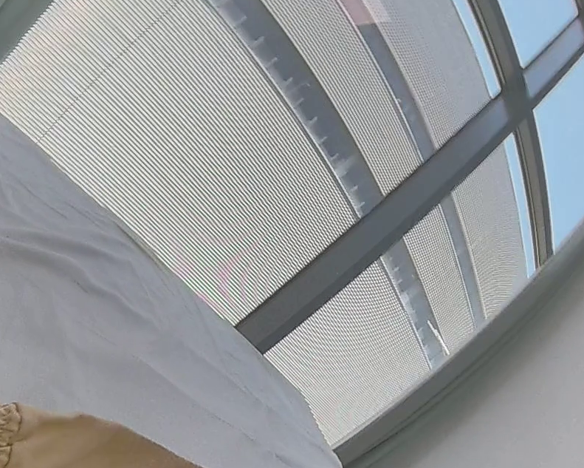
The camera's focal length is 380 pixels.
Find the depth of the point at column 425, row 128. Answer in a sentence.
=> I'd say 5.3ft.
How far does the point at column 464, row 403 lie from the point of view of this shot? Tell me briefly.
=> 6.5ft.
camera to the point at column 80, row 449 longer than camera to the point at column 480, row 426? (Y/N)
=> N
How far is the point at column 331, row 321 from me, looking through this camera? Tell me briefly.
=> Close to 5.3ft.
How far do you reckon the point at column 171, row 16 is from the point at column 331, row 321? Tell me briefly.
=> About 4.1ft apart.
